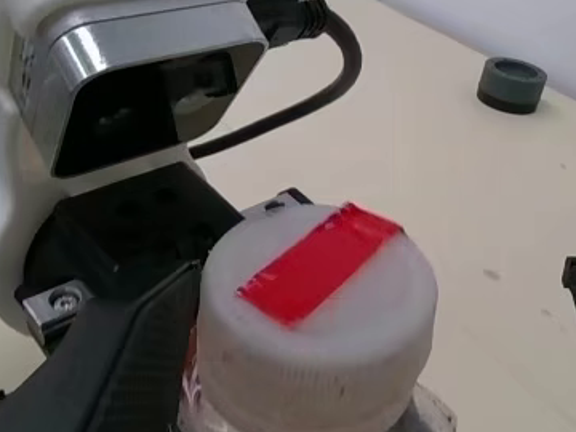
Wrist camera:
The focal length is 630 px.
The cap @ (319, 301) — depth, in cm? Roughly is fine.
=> 10
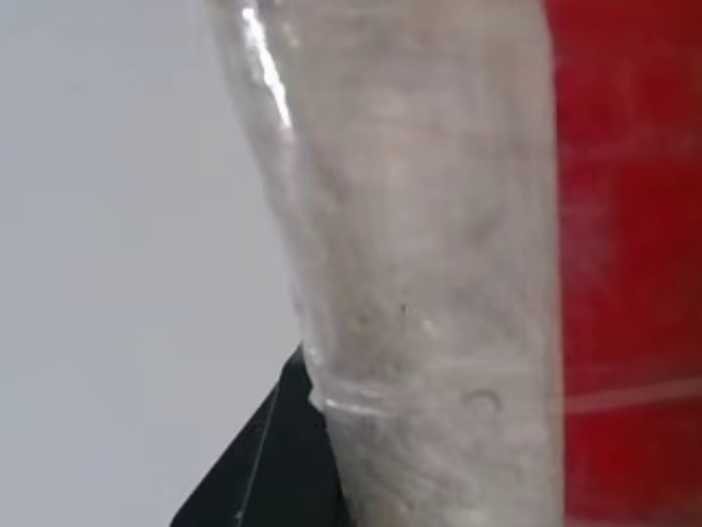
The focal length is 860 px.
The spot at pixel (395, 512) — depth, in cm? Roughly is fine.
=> 7
